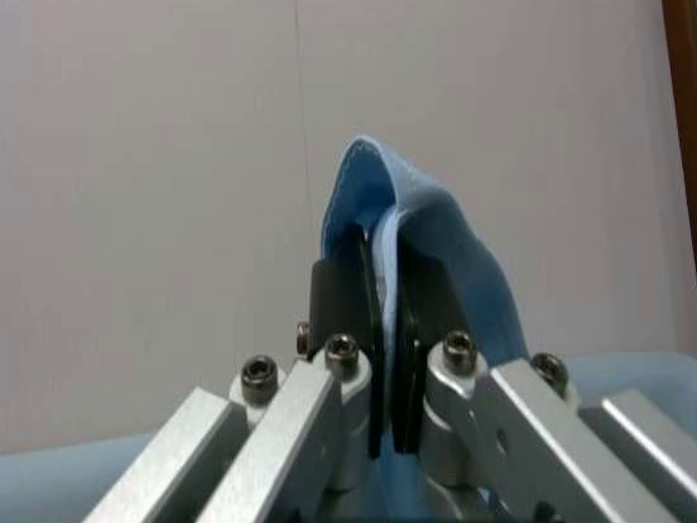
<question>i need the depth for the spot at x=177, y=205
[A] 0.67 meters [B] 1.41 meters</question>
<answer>[A] 0.67 meters</answer>
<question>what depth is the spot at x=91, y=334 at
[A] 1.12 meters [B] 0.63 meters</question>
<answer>[B] 0.63 meters</answer>
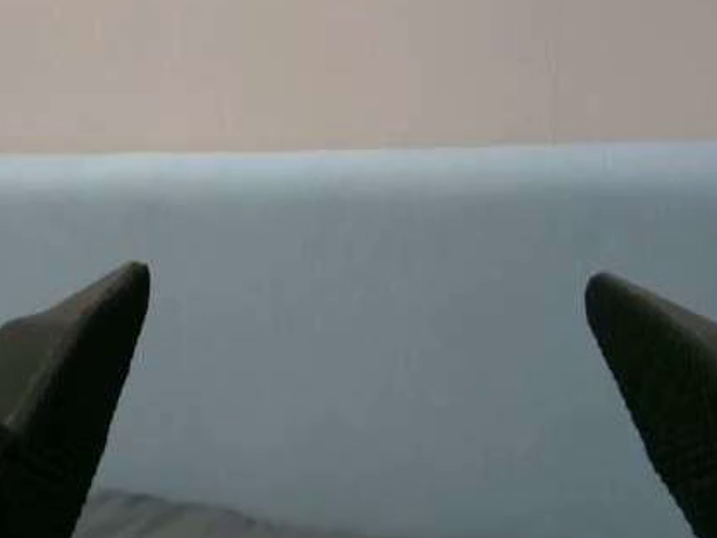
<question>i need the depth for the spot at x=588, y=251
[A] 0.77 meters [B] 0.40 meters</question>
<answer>[B] 0.40 meters</answer>
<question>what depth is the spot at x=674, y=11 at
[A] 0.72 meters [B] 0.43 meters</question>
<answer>[A] 0.72 meters</answer>
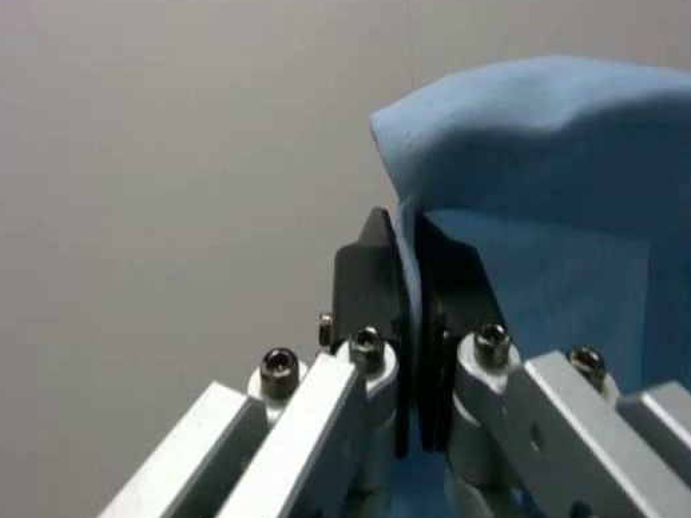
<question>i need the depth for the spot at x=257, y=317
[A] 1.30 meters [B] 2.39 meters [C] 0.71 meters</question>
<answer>[C] 0.71 meters</answer>
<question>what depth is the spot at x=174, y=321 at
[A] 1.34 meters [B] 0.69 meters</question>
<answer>[B] 0.69 meters</answer>
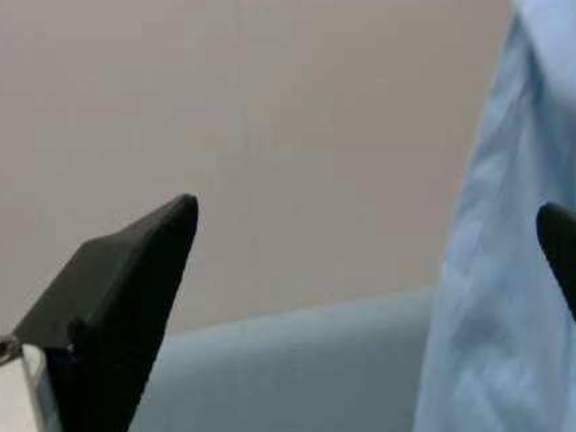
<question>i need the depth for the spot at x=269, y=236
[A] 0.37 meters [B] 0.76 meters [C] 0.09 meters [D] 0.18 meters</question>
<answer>[B] 0.76 meters</answer>
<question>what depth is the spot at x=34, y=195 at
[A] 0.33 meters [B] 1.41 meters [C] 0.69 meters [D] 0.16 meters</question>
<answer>[C] 0.69 meters</answer>
